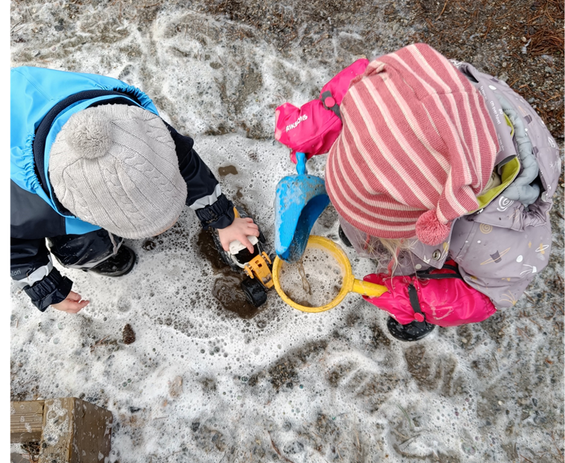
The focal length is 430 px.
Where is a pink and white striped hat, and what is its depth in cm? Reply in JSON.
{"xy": [410, 147], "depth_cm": 47.5}
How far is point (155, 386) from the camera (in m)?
0.82
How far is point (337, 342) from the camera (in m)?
0.85
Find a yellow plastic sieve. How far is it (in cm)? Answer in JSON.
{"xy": [345, 273], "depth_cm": 74.9}
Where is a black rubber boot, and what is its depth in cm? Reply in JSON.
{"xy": [409, 330], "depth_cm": 81.3}
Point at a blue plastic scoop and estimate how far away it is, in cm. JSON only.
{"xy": [297, 210], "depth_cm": 67.0}
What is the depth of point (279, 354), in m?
0.84
